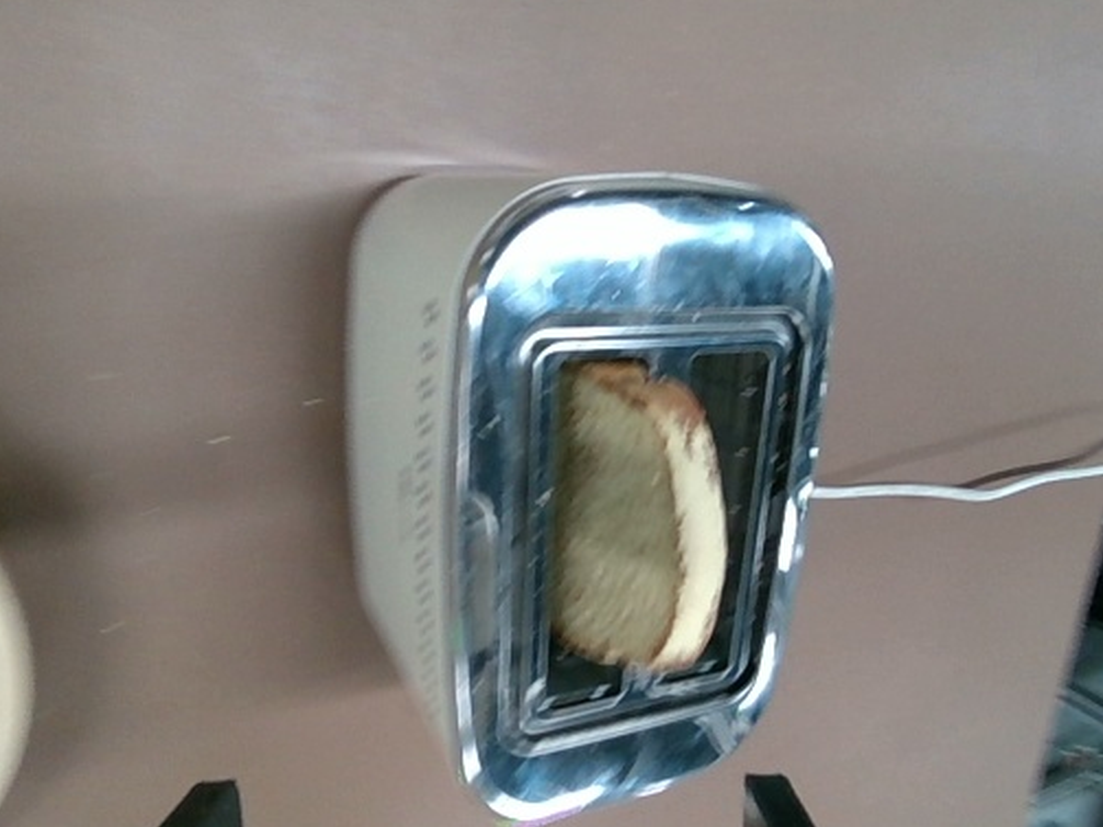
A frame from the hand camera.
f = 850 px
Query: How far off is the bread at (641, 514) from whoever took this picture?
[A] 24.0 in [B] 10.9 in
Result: [B]
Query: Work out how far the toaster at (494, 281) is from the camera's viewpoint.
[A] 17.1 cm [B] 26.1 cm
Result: [B]
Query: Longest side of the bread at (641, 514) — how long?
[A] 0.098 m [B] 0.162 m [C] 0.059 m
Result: [A]
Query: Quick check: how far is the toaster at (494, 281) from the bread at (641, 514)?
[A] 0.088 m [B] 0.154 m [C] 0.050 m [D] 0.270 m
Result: [A]
